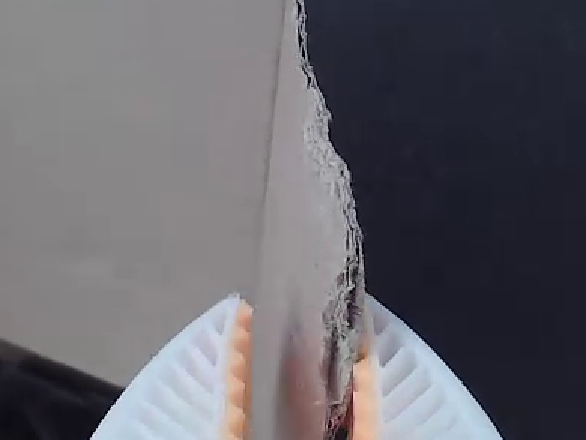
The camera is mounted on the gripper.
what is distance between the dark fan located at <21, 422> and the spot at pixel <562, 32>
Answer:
24.9 cm.
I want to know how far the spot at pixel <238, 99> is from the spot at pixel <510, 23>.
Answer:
16.8 cm.
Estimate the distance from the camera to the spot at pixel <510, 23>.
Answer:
30.3 cm.
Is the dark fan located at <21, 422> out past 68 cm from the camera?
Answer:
Nope.
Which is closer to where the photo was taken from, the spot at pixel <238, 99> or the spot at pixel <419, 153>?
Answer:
The spot at pixel <238, 99>.
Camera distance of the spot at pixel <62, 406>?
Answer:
27.3 cm.
